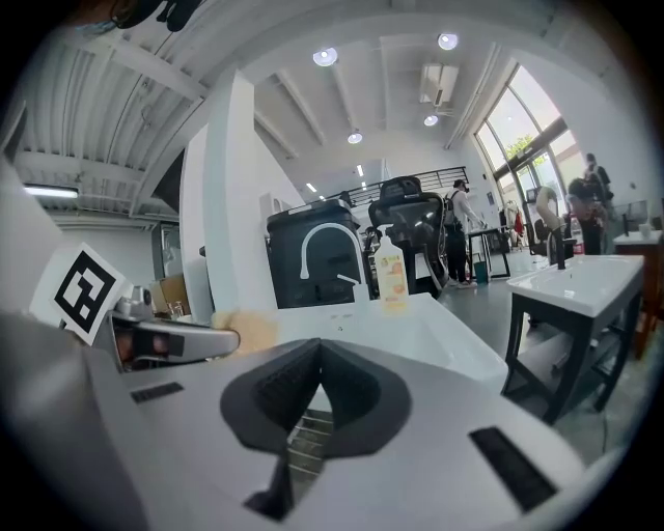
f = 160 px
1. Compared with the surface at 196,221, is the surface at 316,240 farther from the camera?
no
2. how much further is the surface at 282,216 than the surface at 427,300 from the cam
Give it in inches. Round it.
13 inches
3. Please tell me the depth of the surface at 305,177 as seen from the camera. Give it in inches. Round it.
233 inches
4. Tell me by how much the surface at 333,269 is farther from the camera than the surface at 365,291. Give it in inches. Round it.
11 inches
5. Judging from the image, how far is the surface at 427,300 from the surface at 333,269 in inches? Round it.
19 inches
